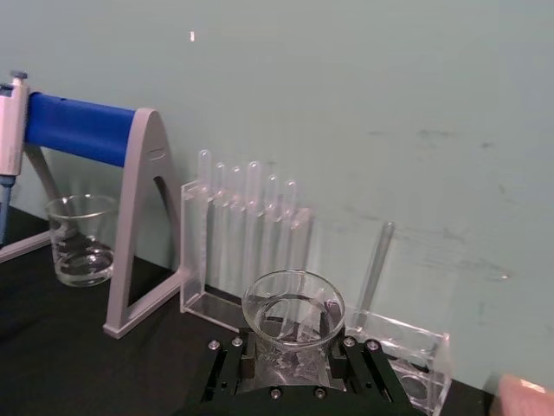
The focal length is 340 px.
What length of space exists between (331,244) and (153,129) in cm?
25.7

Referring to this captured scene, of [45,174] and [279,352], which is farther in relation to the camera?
[45,174]

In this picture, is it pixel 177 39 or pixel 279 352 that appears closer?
pixel 279 352

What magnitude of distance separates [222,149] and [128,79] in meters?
0.182

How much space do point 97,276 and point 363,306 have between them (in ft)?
1.283

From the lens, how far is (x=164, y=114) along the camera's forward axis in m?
0.487

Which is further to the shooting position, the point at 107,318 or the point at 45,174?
the point at 45,174

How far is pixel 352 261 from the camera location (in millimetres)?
429

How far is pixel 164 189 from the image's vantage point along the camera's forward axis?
448 mm

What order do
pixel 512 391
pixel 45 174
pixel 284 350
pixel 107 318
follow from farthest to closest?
pixel 45 174, pixel 107 318, pixel 512 391, pixel 284 350

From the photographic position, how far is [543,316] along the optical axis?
35.4cm

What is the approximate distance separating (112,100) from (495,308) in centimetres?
58.6

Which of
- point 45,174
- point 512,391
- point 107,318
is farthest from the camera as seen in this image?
point 45,174

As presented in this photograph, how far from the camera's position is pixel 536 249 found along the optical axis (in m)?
0.337

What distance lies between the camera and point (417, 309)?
411 millimetres

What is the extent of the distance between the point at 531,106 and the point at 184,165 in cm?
41.4

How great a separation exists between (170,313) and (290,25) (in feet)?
1.305

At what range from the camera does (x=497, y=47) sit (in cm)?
30.3

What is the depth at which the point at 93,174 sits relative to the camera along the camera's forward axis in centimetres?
60.1

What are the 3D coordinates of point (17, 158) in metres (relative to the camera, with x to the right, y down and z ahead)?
(-0.348, -0.068, 0.457)

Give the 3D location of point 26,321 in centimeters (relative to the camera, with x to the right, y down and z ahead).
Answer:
(-31.8, 14.4, 43.1)

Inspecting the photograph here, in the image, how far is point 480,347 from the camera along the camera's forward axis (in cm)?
39.1

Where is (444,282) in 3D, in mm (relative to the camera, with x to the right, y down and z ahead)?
(194, 84, 387)
